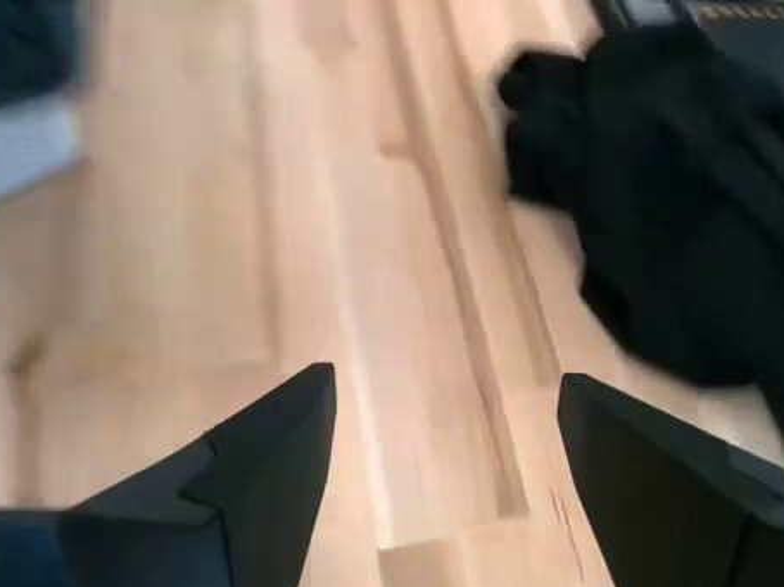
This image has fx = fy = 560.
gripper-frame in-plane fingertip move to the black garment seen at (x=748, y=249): right 20.7 cm, down 2.8 cm
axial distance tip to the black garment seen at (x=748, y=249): 24.0 cm
